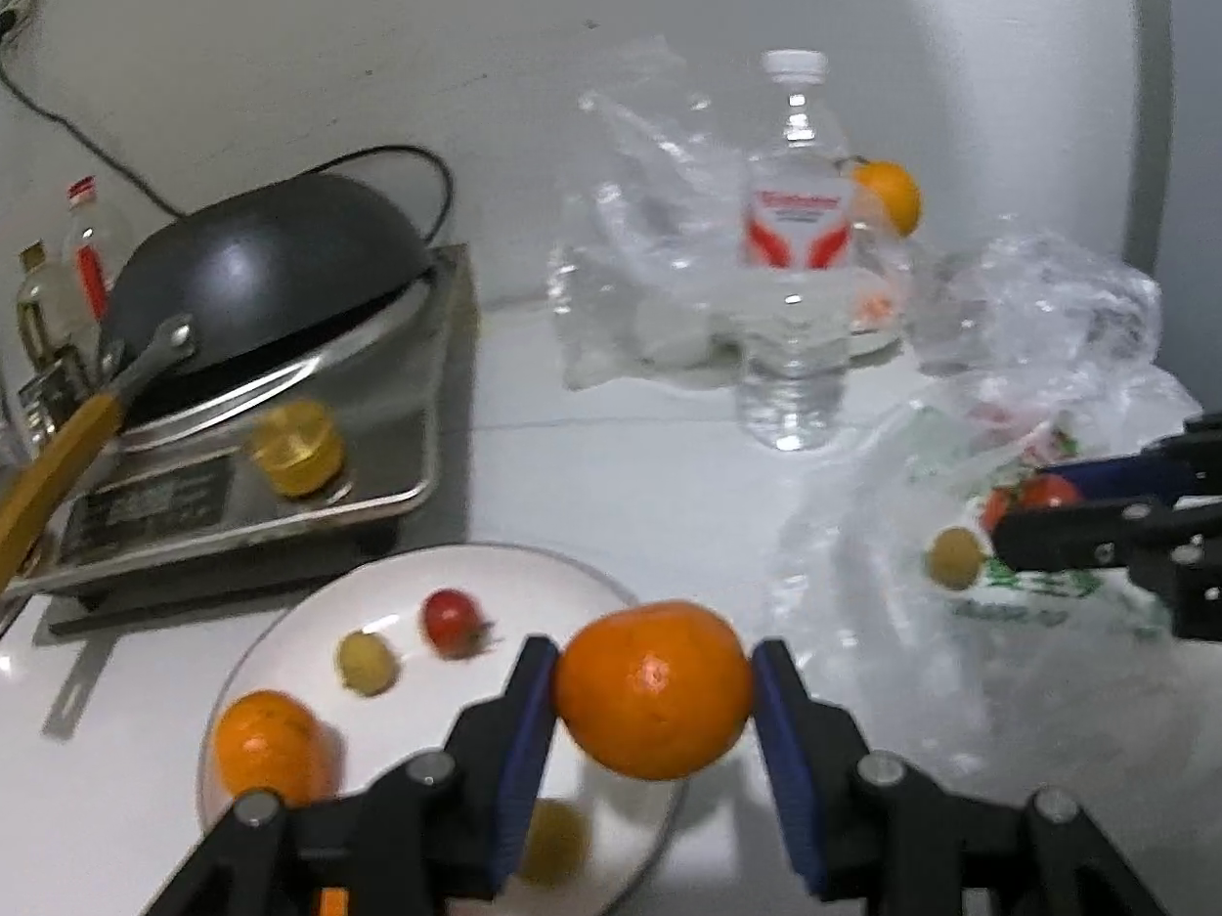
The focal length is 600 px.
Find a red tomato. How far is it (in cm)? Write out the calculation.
Position in the image: (451, 618)
Endpoints: (434, 591), (470, 655)
Size in the image = √((470 - 434)² + (655 - 591)²) = 73 px
True size ≈ 2.8 cm
Distance = focal length · true size / size in the image = 600 · 2.8 / 73 = 23.0 cm
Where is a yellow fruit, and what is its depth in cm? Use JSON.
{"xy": [886, 181], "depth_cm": 49.9}
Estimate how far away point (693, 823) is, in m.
0.175
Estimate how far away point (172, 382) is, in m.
0.273
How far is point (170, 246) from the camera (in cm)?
27.7
